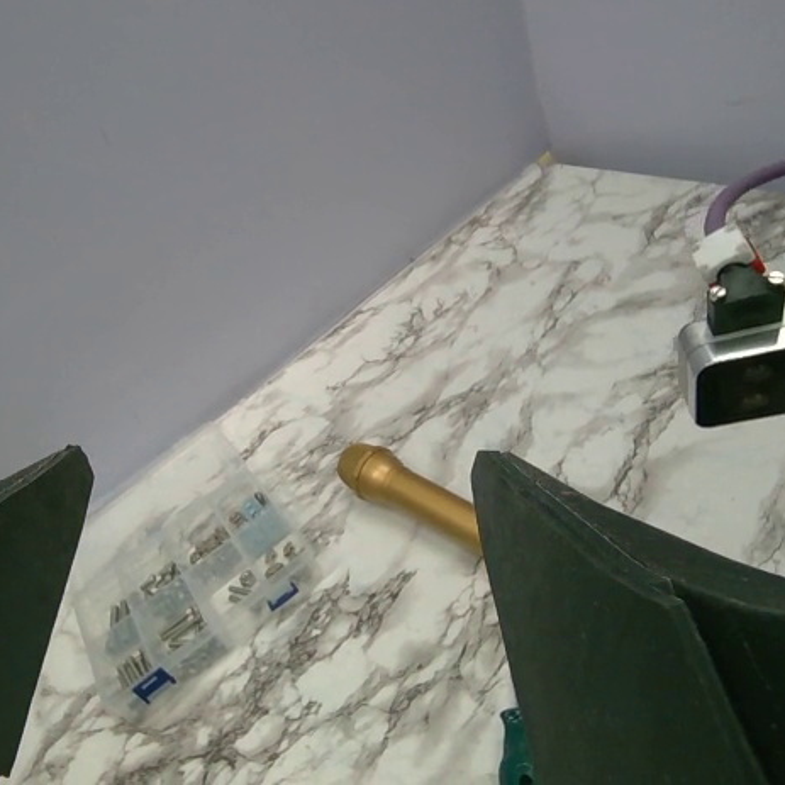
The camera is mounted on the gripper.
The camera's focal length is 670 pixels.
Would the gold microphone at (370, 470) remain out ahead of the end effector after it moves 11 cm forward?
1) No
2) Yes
2)
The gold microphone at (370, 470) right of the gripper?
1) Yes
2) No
1)
